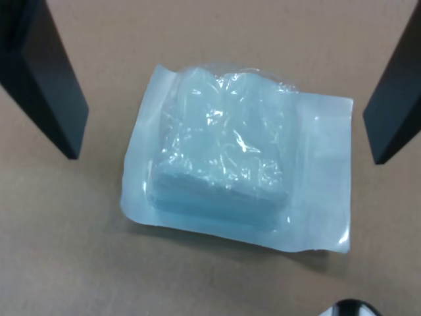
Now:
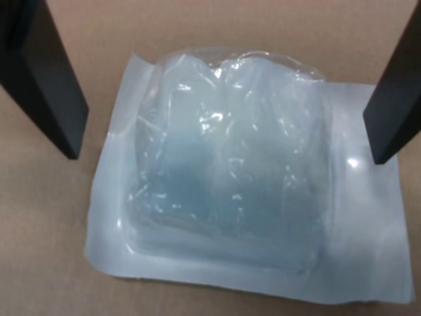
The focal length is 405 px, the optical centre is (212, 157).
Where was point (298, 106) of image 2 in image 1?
[277, 110]
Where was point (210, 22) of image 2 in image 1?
[218, 40]
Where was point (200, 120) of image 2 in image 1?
[207, 115]
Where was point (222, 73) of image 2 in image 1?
[224, 83]
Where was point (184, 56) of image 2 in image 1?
[197, 69]
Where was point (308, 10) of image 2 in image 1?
[296, 35]
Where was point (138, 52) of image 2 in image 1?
[161, 61]
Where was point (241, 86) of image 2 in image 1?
[237, 93]
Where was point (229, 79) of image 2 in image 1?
[229, 88]
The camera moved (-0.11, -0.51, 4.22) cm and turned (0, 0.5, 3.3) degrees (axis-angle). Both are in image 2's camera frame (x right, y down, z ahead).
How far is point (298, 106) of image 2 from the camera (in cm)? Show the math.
In image 1: (277, 110)
Lens distortion: small
Without the rotation = (277, 110) rotated by (0, -0.5, -3.3) degrees = (271, 107)
Shift in x = 271 − 298 = -27 px
Pixels from centre = 271 − 212 = 59 px
Depth = (focal length × move right − pixels from centre × move ahead) / shift = (405 × (-0.11) − 59 × 4.22) / (-27) = (-44.55 − 248.98) / (-27) = -293.53 / (-27) = 10.9 cm
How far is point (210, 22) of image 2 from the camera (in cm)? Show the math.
In image 1: (218, 40)
Lens distortion: small
Without the rotation = (218, 40) rotated by (0, -0.5, -3.3) degrees = (208, 40)
Shift in y = 40 − 22 = 18 px
Pixels from centre = 40 − 157 = -117 px
Depth = (focal length × move down − pixels from centre × move ahead) / shift = (405 × (-0.51) − (-117) × 4.22) / 18 = (-206.55 − (-493.74)) / 18 = 287.19 / 18 = 16.0 cm
